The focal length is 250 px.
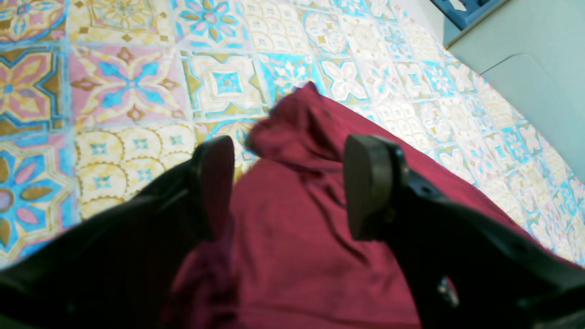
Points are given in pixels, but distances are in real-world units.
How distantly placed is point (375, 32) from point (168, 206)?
495 mm

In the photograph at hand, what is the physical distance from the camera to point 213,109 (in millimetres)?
254

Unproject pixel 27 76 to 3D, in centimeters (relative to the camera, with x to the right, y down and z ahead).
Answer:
(-21.5, -7.2, 19.3)

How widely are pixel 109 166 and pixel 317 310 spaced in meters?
0.21

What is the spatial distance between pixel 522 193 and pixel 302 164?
1.639 feet

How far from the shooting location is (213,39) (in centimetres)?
28.5

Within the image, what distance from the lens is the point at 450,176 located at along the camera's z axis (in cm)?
39.8

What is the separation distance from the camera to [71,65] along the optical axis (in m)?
0.21

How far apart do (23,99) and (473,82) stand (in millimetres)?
742

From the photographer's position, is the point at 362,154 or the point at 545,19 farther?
the point at 545,19

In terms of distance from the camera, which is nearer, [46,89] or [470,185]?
[46,89]

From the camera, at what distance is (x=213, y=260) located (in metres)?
0.21

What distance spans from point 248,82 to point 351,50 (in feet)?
0.67

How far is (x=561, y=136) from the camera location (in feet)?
2.08

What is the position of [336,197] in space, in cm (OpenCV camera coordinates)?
(4.1, 3.2, 26.1)

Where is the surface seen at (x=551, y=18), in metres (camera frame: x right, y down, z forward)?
(0.476, -0.278, 0.452)

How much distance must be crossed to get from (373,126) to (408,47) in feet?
0.84

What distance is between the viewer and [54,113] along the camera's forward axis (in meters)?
0.19

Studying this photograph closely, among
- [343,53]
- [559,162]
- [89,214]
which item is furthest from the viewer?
[559,162]

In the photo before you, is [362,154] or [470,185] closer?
[362,154]

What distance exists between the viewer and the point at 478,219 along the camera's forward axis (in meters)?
0.06

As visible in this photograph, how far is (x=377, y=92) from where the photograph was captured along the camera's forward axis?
1.289ft

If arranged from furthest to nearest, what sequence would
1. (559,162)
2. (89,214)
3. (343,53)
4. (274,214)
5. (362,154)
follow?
1. (559,162)
2. (343,53)
3. (274,214)
4. (89,214)
5. (362,154)
